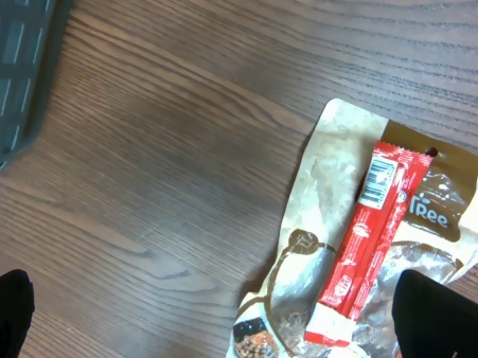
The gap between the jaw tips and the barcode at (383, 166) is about 17 cm.
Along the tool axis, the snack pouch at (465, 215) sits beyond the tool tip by 12 cm.
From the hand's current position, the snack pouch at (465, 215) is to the right.
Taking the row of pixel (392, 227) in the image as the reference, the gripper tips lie below it.
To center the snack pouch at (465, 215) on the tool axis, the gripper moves 18 cm to the right and 6 cm down.
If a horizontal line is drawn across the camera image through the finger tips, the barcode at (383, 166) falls above it.
